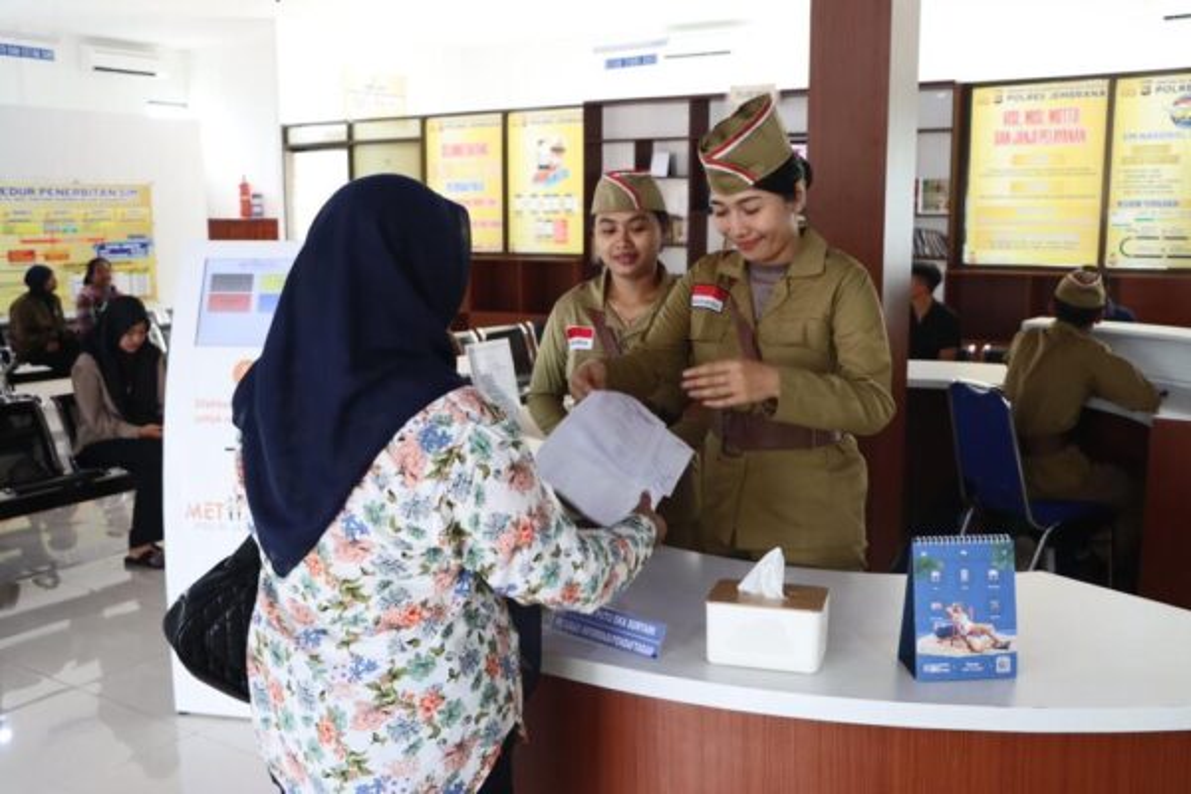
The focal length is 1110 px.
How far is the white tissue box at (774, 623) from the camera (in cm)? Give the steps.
Opposite edges: (705, 626), (828, 626)
Physical size ≈ 18.5 cm
Size in pixels = 828 − 705 = 123 px
Depth = focal length × physical size / size in pixels = 1110 × 18.5 / 123 = 167.0 cm
